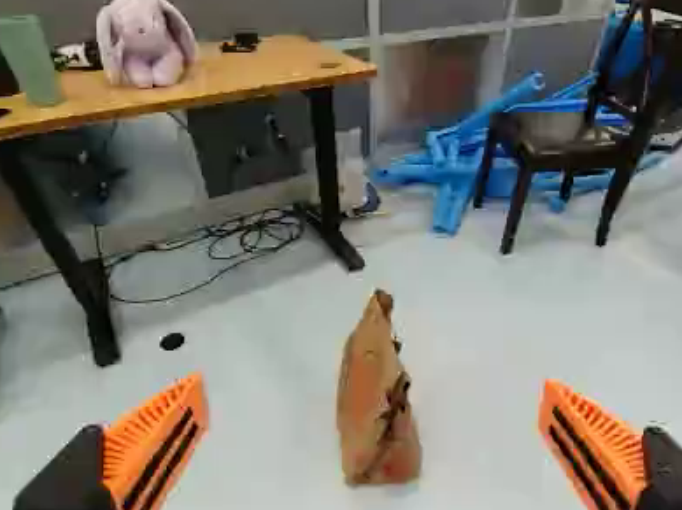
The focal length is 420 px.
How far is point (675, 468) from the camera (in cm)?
12.4
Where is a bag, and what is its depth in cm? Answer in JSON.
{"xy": [377, 414], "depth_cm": 88.1}
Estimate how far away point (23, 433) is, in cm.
108.9
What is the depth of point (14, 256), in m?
1.516
